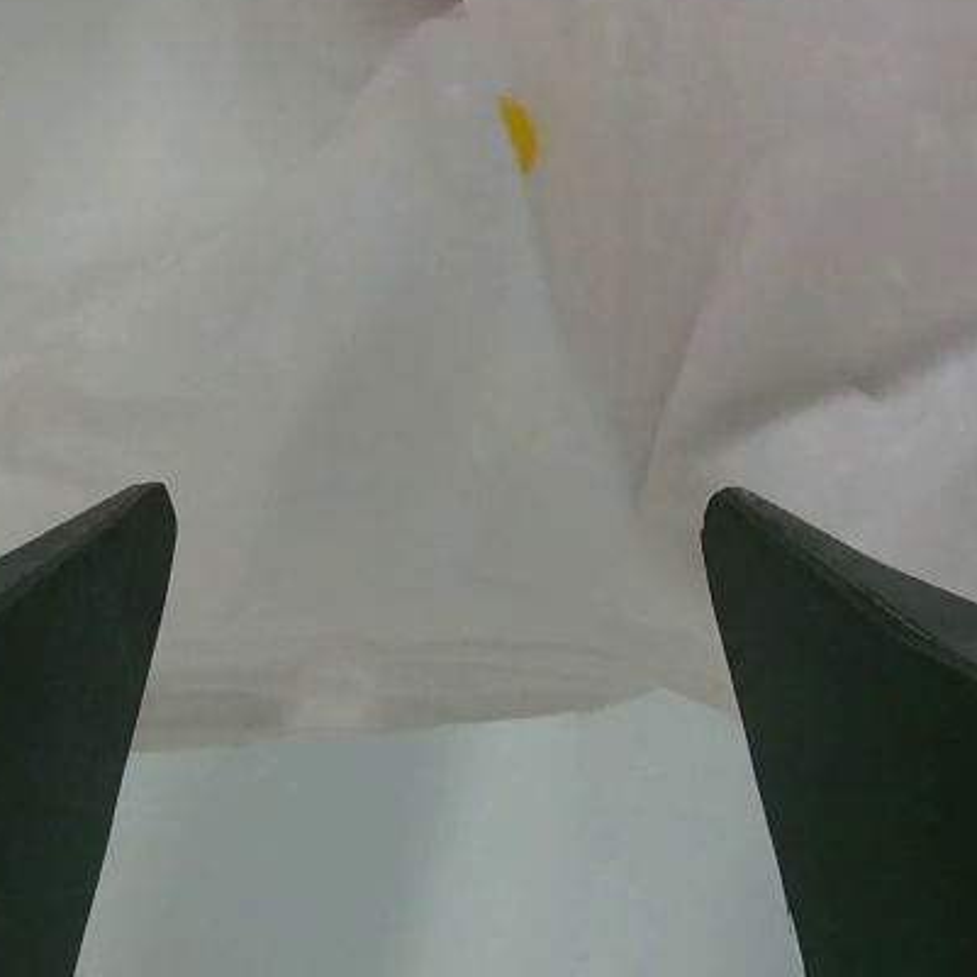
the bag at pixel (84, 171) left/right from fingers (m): left 0.112
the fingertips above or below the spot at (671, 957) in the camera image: above
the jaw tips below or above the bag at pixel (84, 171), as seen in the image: below
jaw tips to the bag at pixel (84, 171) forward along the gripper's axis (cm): 16.9
